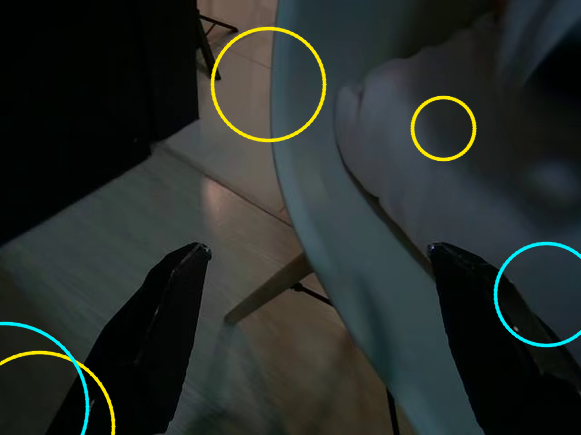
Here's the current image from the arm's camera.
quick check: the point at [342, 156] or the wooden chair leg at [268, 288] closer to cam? The point at [342, 156] is the nearer one.
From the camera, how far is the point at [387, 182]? It's about 9.3 inches away.
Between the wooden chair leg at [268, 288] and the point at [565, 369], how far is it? They're about 19.1 inches apart.
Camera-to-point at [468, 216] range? Its depth is about 8.1 inches.
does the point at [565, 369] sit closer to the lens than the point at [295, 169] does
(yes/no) Yes.
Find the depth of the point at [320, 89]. 10.0 inches, roughly.
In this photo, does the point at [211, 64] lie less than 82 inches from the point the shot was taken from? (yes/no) Yes.
